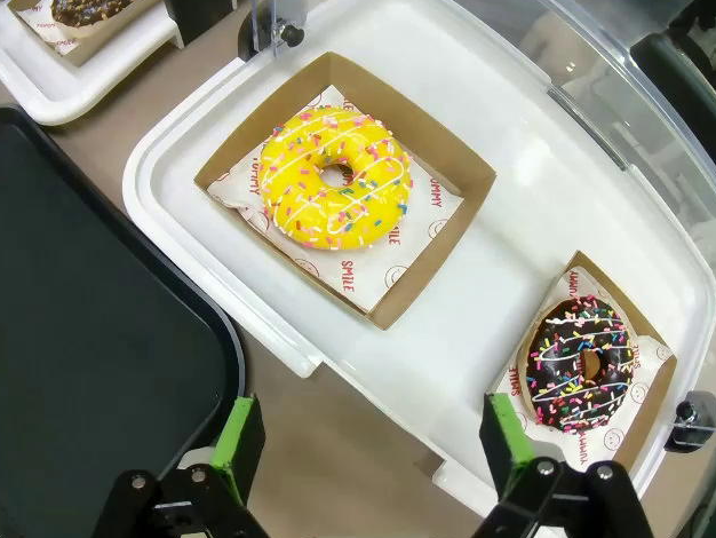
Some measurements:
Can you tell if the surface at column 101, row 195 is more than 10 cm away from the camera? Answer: yep
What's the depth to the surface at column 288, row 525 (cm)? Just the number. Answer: 22.1
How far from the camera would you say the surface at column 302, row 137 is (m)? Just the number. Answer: 0.228
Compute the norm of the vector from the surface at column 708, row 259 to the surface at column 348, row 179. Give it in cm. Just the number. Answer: 34.6
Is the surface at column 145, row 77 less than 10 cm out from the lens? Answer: nope
